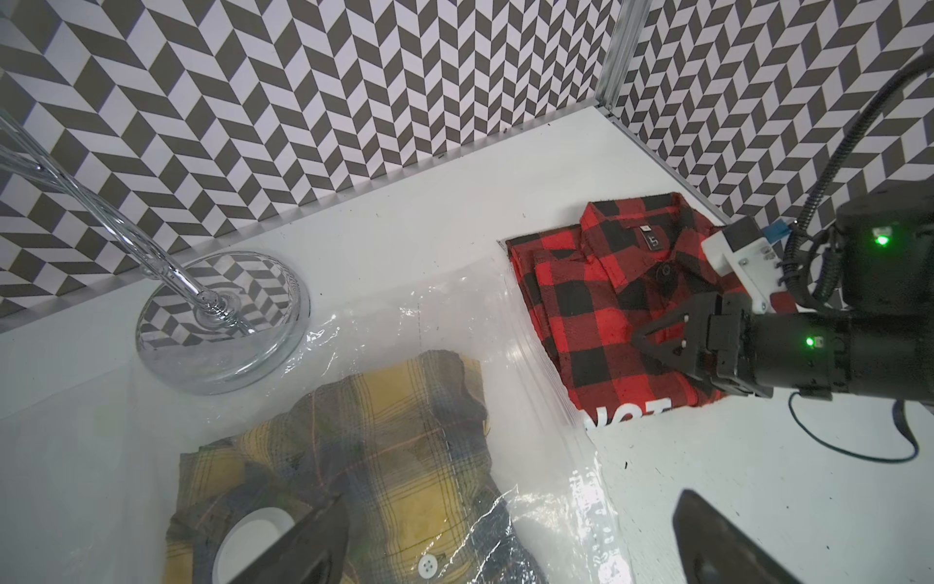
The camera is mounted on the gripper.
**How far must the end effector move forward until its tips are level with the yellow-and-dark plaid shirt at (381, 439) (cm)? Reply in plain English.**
Roughly 11 centimeters.

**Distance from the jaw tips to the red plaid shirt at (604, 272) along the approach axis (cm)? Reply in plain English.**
Looks like 31 centimeters.

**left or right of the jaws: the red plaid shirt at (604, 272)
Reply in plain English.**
Right.

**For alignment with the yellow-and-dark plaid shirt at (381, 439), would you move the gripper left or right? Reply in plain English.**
My answer: left.

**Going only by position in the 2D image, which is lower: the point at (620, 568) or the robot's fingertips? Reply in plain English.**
The point at (620, 568) is lower in the 2D image.

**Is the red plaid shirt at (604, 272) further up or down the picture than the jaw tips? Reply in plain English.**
In the picture, the red plaid shirt at (604, 272) appears further up.

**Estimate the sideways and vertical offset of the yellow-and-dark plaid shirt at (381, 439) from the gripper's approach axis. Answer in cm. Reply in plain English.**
It's 8 centimeters left and 10 centimeters down.

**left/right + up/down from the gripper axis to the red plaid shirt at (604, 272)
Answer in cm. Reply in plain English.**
You'd move 15 centimeters right and 6 centimeters down.

